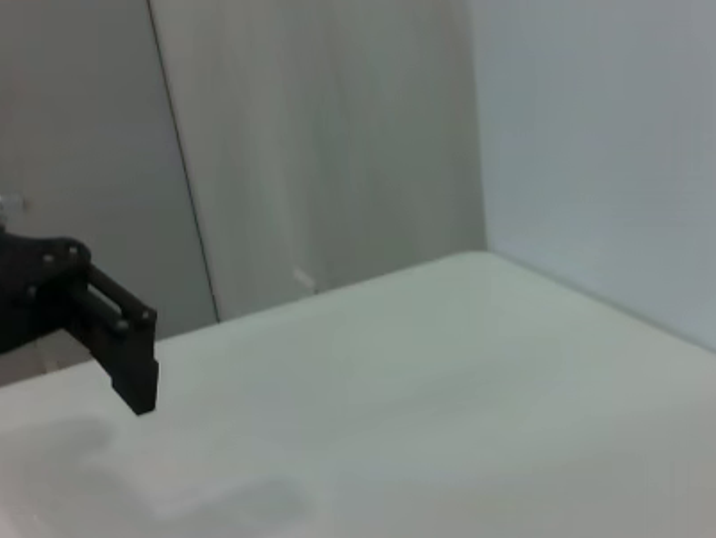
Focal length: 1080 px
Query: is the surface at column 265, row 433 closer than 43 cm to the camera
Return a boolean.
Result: False
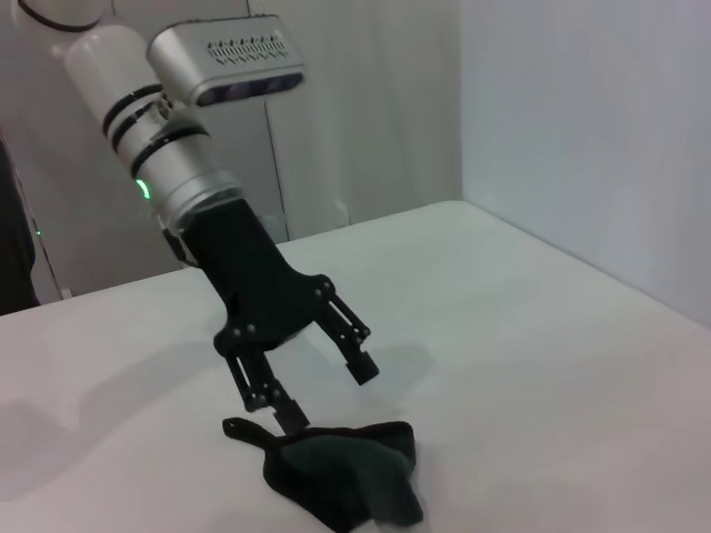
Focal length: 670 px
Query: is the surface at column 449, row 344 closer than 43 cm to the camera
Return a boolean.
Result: False
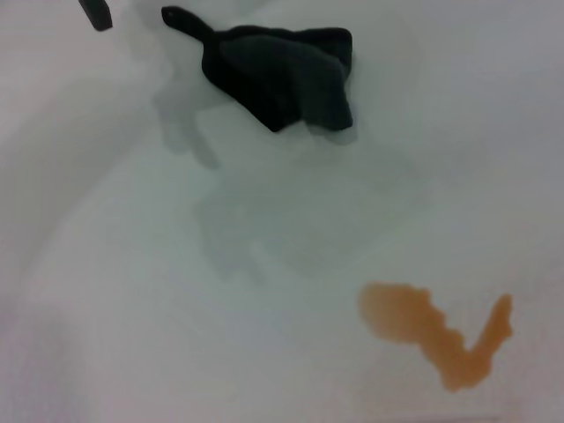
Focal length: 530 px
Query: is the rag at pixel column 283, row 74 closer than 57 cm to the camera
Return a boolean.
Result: True
